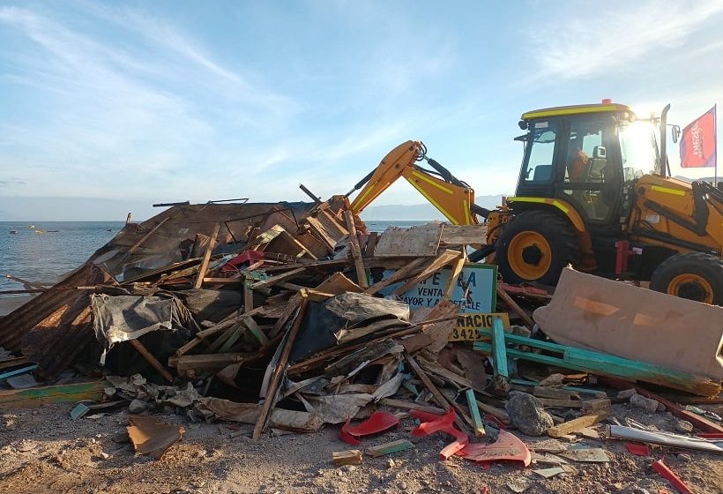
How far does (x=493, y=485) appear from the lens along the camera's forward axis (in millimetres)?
3422

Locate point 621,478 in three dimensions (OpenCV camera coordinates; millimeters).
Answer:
(1893, 1687, 3559)

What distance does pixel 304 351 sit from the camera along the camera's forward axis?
5051 millimetres

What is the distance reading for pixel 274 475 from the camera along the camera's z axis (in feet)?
11.8

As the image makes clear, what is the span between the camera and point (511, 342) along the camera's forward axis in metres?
5.77

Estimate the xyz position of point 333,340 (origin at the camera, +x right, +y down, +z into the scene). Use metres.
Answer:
(-0.28, 0.95, 4.92)

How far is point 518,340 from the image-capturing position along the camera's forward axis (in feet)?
18.7

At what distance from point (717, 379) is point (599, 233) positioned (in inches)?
127

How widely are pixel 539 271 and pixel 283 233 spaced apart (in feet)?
14.8

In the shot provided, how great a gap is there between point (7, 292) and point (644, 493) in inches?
279

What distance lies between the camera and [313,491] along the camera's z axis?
3.39 metres

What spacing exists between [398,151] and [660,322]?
21.0ft

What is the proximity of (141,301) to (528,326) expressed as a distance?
4.92 meters

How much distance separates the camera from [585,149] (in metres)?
7.79

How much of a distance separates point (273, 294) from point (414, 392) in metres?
2.69

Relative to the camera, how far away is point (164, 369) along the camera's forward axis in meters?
5.48

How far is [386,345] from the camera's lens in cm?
506

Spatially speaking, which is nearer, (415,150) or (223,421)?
(223,421)

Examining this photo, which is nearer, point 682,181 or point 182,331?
point 182,331

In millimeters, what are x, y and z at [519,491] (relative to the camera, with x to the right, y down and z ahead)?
(1084, 1677, 3346)

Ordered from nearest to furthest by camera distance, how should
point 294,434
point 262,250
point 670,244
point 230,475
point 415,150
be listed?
point 230,475 < point 294,434 < point 670,244 < point 262,250 < point 415,150

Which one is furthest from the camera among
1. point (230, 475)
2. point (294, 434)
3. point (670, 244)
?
point (670, 244)

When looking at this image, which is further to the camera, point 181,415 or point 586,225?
point 586,225
